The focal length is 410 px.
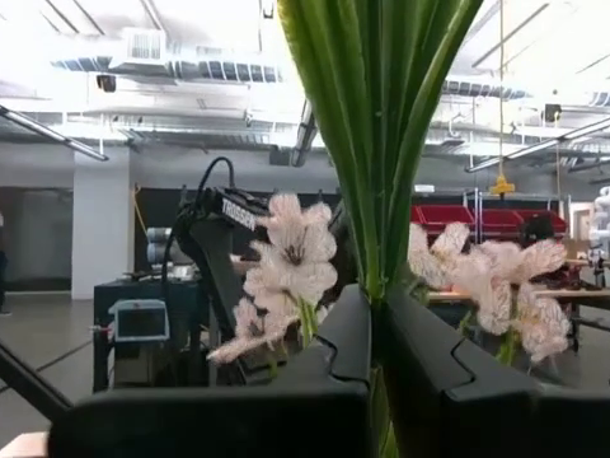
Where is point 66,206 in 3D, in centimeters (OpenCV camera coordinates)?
(-279.3, -26.1, 504.8)

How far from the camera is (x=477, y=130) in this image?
452.8cm

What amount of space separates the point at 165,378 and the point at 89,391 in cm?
87.8

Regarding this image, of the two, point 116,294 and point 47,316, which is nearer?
point 116,294

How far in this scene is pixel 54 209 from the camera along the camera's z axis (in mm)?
5034

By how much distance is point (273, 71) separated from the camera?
3.639 meters

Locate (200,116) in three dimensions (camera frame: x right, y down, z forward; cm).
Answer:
(-108.8, -118.2, 440.7)

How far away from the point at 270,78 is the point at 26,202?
11.097 feet

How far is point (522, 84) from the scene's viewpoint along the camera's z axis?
3.941 m

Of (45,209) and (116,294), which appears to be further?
(45,209)

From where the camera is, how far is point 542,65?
3.897 meters

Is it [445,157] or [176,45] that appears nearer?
[176,45]

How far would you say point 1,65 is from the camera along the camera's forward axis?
3.695 meters

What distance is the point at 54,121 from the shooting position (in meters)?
4.510

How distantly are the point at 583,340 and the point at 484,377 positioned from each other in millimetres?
4974

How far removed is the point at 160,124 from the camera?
4.582m

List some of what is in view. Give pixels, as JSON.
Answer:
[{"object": "green stem", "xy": [370, 141]}]

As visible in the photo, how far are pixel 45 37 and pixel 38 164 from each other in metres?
2.066
